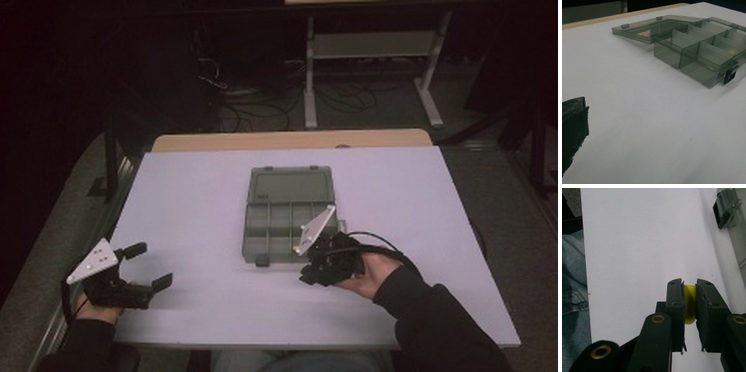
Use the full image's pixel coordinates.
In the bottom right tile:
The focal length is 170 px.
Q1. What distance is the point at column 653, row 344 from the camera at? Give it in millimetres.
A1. Around 53 millimetres.

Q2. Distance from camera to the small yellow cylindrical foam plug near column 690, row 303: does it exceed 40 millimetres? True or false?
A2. True.

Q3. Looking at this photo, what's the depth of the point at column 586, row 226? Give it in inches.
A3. Around 8.0 inches.

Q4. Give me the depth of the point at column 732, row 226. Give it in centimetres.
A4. Around 15.7 centimetres.

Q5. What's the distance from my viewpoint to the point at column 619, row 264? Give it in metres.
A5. Around 0.186 metres.

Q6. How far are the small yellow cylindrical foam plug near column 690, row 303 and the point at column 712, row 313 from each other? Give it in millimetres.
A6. Around 22 millimetres.

